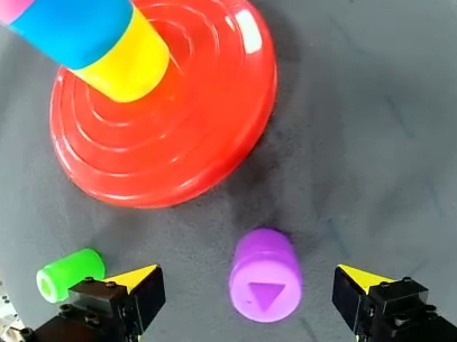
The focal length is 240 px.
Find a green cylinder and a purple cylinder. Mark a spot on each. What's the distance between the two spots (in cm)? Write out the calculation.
Green cylinder: pixel (66, 271), depth ≈ 10.9 cm
Purple cylinder: pixel (266, 280), depth ≈ 9.2 cm
Difference across the image ≈ 12.8 cm
Depth difference = 10.9 − 9.2 = 1.7 cm
Distance = √(difference across the image² + depth difference²) = √(12.8² + 1.7²) = 12.9 cm
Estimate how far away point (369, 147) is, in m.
0.136
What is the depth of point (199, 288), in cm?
14.0
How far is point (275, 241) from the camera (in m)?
0.118
